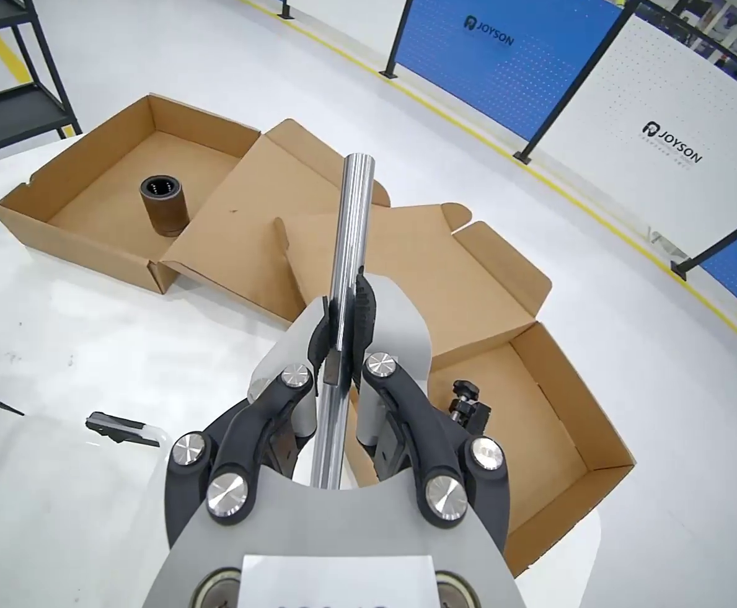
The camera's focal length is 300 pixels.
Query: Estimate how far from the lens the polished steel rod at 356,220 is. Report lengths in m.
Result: Around 0.129 m.
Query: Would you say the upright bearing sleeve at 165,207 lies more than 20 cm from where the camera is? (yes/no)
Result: yes
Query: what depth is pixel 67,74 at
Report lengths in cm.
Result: It's 147.9 cm away.
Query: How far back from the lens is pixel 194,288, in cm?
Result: I'd estimate 38.0 cm.
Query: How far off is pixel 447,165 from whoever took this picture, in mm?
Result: It's about 1953 mm away.
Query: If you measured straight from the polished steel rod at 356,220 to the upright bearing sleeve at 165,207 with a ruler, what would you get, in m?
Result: The distance is about 0.362 m.
